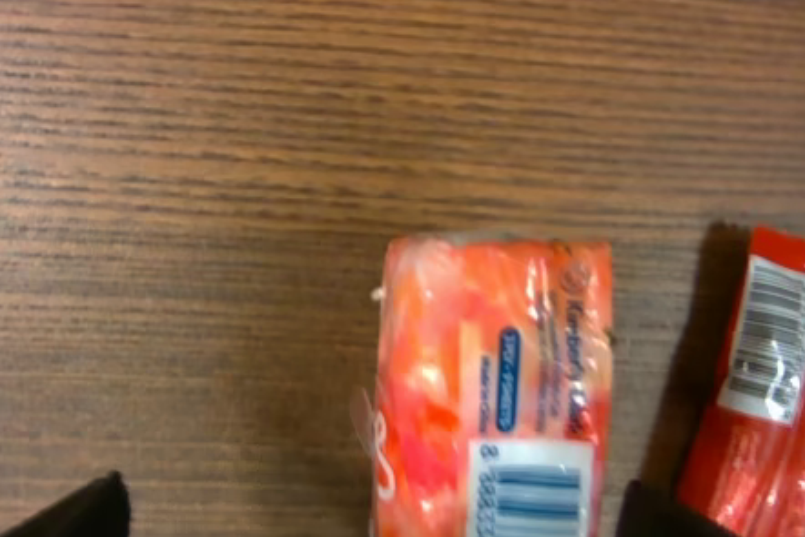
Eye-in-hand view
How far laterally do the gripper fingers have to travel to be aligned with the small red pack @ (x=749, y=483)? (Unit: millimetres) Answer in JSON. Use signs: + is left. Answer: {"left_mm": -79}
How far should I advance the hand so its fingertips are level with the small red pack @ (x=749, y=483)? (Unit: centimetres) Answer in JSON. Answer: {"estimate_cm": 2.4}
